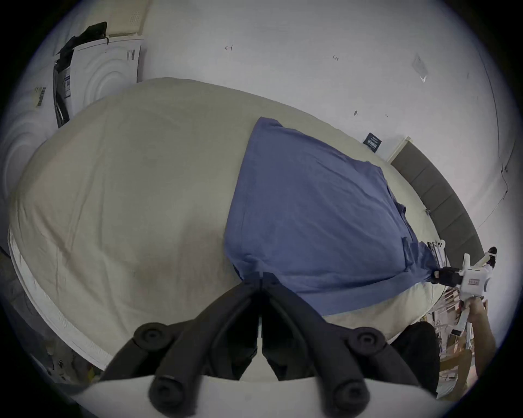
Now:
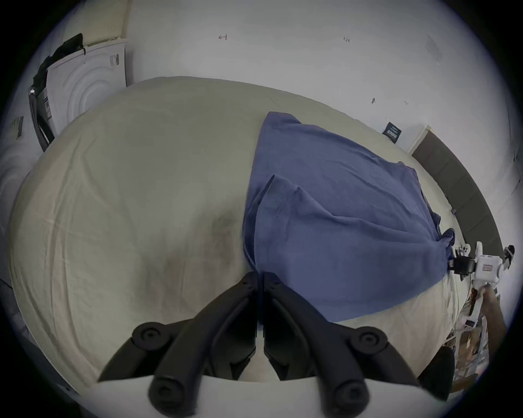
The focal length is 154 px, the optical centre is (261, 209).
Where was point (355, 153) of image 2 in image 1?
[323, 150]
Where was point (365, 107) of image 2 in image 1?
[348, 119]
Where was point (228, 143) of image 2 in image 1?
[230, 134]
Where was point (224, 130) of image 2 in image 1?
[228, 126]
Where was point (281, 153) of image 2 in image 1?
[266, 143]
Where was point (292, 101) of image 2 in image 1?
[280, 109]
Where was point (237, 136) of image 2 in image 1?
[237, 130]
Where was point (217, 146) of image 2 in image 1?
[224, 135]
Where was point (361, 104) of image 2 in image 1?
[343, 116]
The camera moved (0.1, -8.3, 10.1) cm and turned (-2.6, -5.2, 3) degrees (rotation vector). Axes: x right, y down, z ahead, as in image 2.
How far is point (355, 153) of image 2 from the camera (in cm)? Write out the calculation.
Same point in image 1: (323, 150)
Lens distortion: too large to triangulate
Estimated depth ≈ 29.7 cm
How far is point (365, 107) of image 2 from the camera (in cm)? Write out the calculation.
Same point in image 1: (348, 119)
Lens distortion: too large to triangulate
Estimated depth ≈ 71.8 cm
